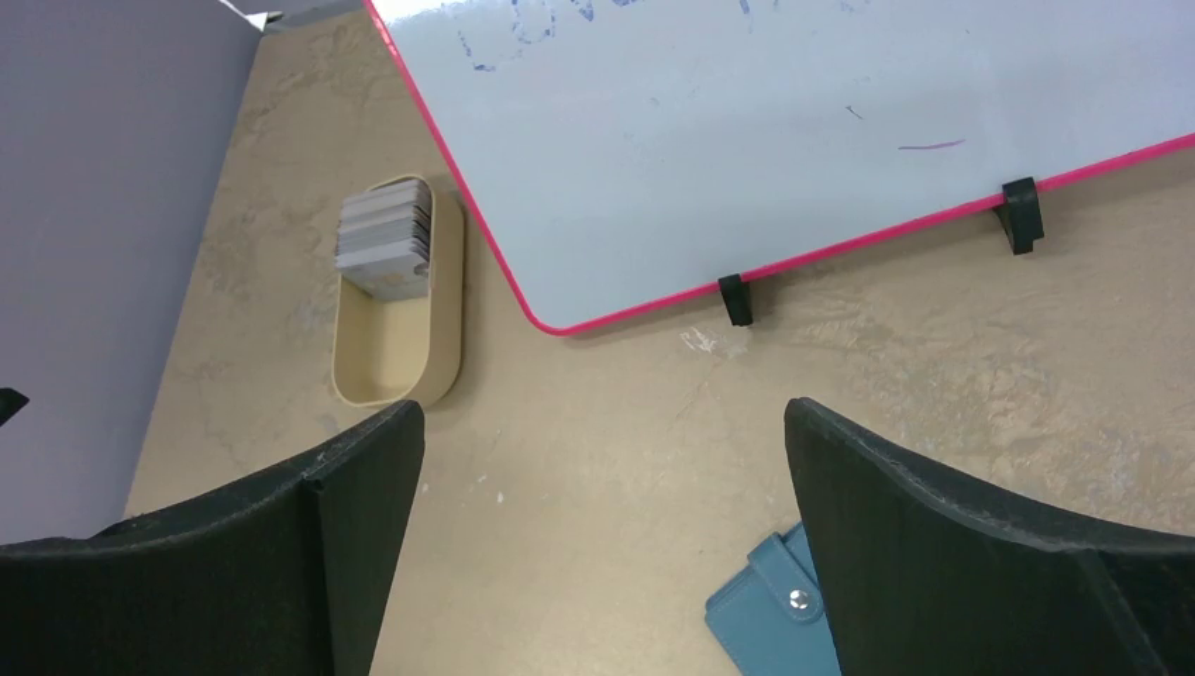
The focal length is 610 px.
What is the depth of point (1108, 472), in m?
0.291
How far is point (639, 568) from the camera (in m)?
0.384
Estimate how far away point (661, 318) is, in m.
0.415
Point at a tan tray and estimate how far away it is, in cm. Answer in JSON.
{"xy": [381, 359], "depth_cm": 52.0}
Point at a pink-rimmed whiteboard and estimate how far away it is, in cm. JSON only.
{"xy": [789, 127], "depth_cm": 32.3}
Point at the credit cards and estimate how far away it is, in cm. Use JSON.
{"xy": [384, 240], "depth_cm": 47.1}
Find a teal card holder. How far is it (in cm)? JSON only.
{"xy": [768, 606], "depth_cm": 33.0}
